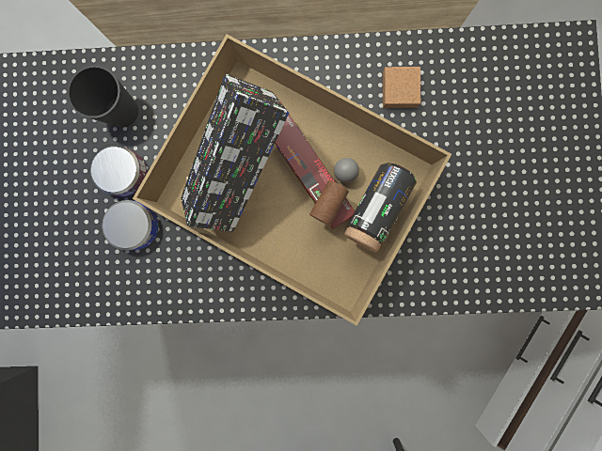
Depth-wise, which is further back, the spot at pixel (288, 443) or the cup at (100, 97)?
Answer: the spot at pixel (288, 443)
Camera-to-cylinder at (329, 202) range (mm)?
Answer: 540 mm
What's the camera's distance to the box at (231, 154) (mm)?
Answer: 469 mm
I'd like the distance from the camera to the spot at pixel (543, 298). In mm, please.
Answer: 601 mm
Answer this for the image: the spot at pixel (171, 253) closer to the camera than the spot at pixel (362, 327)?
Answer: yes
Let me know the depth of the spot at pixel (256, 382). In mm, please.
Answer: 1382 mm
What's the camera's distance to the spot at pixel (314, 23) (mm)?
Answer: 1127 mm
